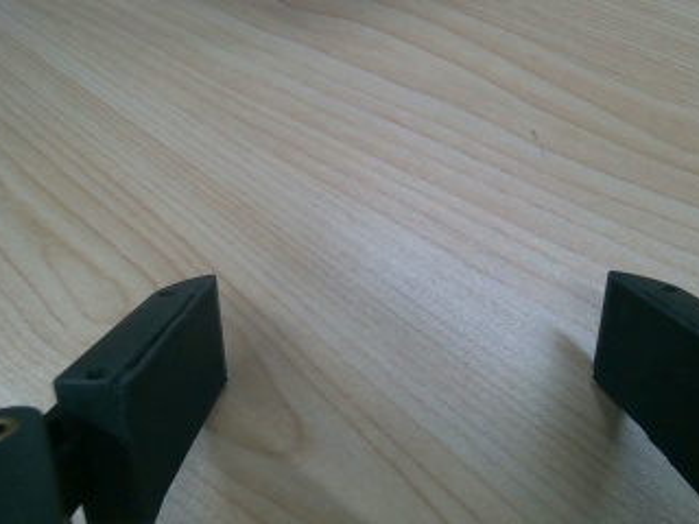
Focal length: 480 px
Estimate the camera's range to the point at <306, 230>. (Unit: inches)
About 5 inches from the camera.
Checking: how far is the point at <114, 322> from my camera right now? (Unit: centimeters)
Maybe 11 centimeters.
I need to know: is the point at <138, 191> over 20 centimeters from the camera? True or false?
False.
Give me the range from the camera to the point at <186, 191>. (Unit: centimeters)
The camera is 12 centimeters from the point at <186, 191>.
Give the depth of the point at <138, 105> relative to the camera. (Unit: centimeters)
About 14 centimeters.
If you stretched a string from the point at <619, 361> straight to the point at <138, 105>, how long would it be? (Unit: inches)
My estimate is 6 inches.
